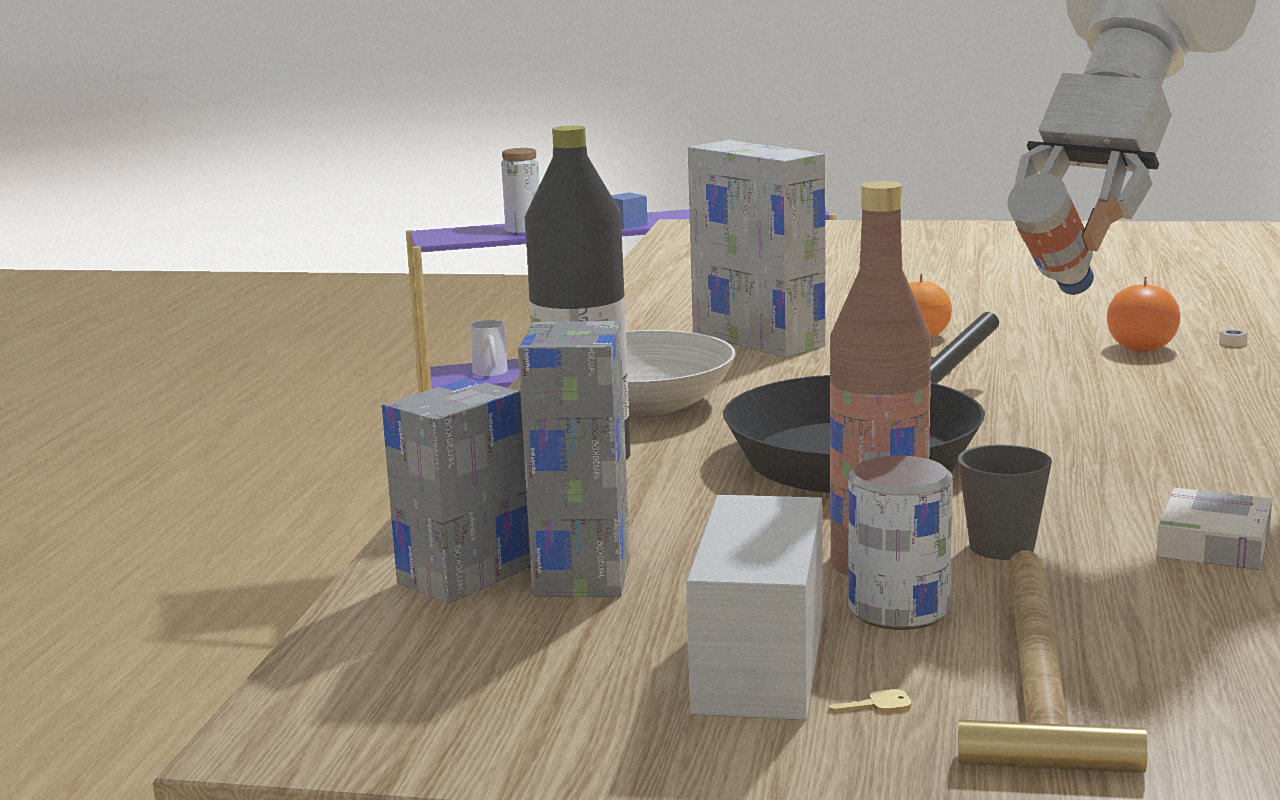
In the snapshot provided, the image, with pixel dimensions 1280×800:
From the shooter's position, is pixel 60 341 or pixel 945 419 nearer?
pixel 945 419

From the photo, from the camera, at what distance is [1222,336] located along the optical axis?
1875 millimetres

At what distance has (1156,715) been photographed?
107.9 centimetres

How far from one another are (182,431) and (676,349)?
10.241 feet

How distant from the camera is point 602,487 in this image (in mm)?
1257

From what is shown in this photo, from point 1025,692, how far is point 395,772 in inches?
15.88

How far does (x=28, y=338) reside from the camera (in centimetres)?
566.9

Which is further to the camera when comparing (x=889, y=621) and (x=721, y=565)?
(x=889, y=621)

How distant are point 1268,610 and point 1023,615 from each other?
194 mm

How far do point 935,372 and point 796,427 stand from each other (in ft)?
0.491

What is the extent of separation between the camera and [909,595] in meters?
1.199

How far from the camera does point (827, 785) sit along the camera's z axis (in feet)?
3.317

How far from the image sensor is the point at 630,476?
153.9 cm

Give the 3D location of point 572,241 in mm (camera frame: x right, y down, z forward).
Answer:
(-60, -141, 1492)

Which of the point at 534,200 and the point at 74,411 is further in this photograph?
the point at 74,411

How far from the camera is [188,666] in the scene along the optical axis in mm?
3241

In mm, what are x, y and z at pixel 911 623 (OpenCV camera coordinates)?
(195, 160, 1206)
